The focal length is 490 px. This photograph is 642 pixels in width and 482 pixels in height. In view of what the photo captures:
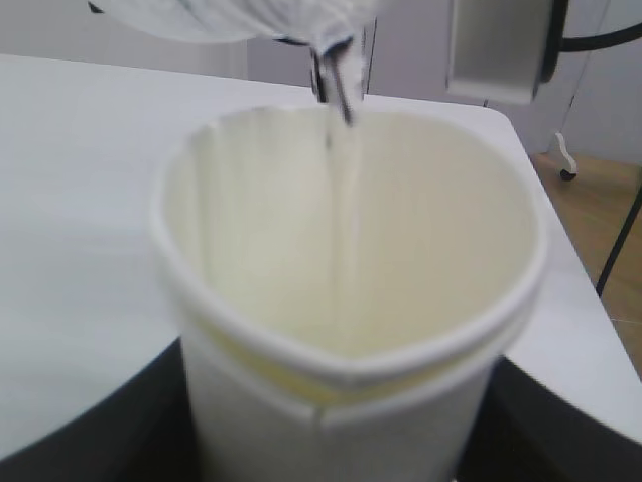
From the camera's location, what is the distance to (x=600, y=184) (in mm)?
1872

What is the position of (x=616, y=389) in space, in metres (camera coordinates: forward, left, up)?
(0.232, -0.135, -0.068)

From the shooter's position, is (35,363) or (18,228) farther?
(18,228)

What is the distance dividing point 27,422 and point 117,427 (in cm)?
16.2

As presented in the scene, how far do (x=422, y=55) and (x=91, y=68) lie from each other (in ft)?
4.328

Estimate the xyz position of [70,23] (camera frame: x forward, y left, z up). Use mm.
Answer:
(702, 357, 309)

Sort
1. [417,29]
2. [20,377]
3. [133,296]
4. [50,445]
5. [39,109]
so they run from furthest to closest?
[417,29] > [39,109] > [133,296] > [20,377] > [50,445]

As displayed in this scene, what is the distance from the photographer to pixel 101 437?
0.220 ft

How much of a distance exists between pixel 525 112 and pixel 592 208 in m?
0.427

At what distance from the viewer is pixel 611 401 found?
226mm

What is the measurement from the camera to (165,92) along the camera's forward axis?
479 millimetres

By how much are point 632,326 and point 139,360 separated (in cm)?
134.4

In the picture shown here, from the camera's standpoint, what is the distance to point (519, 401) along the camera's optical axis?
7.4cm

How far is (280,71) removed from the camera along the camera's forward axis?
1.606m

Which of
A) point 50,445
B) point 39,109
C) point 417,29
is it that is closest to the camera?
point 50,445

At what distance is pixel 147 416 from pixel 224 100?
437 mm

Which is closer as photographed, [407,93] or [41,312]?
[41,312]

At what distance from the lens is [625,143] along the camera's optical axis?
1.942 meters

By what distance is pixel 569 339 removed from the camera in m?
0.256

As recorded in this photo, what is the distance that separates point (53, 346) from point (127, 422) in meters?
0.185

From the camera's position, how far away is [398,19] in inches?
61.60

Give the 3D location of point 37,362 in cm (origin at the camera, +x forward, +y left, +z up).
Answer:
(22.1, 12.4, -5.3)

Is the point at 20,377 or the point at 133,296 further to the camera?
the point at 133,296
